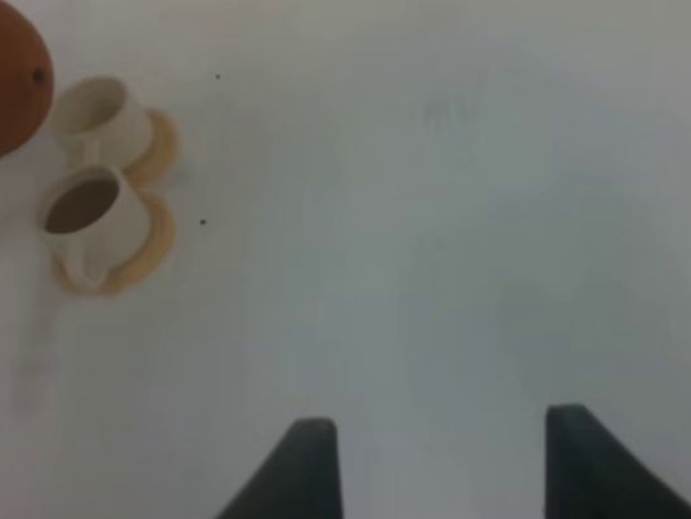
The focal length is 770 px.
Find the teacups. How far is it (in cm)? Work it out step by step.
Location: (90, 214)
Opposite edges: (60, 180), (124, 263)
Apparent size = sqrt((124 - 60)^2 + (263 - 180)^2) = 105 px
True size: about 6.4 cm
Distance from the camera = focal length * true size / apparent size = 770 * 6.4 / 105 = 46.9 cm
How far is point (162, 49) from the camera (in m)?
0.611
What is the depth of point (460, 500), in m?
0.370
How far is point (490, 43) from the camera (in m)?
0.554
